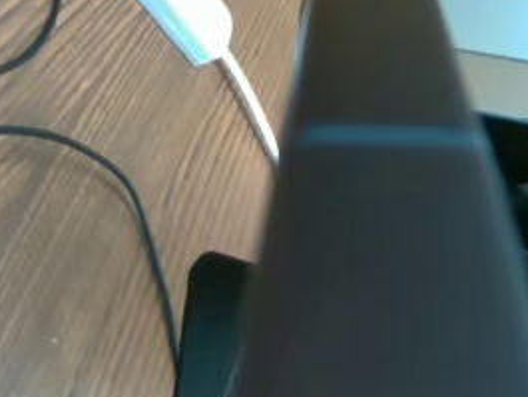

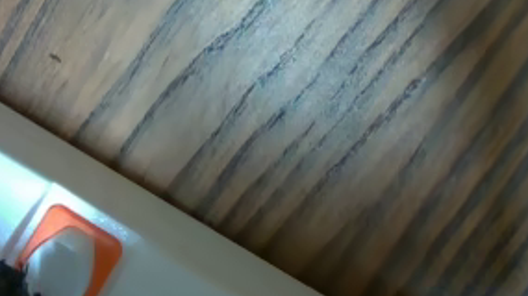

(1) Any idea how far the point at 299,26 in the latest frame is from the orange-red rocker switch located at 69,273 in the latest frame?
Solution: About 2.4 in.
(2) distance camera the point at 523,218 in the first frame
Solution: About 4.3 in.
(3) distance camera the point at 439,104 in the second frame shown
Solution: About 4.3 in.
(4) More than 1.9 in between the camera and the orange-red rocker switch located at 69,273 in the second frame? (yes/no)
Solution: Yes.
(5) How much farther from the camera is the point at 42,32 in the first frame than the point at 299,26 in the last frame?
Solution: 12.5 in.
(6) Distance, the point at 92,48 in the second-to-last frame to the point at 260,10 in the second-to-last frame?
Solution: About 9.8 in.
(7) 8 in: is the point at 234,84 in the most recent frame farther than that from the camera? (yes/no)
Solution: No.
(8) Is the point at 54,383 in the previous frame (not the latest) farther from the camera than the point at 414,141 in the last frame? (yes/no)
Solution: Yes.
